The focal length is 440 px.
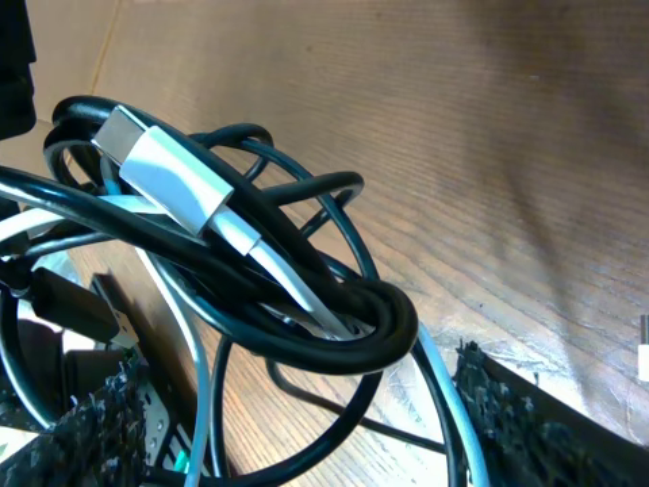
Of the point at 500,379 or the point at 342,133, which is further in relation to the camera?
the point at 342,133

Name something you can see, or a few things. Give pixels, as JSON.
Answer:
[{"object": "black cables", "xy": [258, 276]}, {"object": "white cable", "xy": [246, 244]}]

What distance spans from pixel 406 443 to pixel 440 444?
0.80 inches

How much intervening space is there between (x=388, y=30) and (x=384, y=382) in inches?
9.23

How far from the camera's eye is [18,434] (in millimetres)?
334

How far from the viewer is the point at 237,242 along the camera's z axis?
0.083 meters

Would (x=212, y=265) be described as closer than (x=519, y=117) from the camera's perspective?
Yes

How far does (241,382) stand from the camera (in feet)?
1.167

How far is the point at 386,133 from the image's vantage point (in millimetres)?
295

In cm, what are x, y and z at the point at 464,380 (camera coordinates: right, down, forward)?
(2.7, 2.7, 8.9)

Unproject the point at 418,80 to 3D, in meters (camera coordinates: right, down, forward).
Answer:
(0.059, -0.104, 0.284)

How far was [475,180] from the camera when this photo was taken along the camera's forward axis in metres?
0.247

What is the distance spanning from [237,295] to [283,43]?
1.177 ft

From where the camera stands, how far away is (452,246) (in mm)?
250

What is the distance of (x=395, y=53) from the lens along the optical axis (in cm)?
30.0

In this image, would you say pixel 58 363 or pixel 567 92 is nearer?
pixel 567 92

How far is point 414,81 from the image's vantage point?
286 mm

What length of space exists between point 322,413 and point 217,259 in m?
0.236
